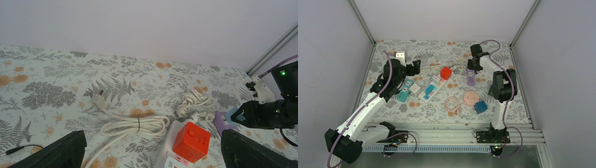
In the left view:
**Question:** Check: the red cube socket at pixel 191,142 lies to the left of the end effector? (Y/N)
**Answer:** N

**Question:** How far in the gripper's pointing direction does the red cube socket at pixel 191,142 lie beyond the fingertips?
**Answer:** It's 17.3 centimetres.

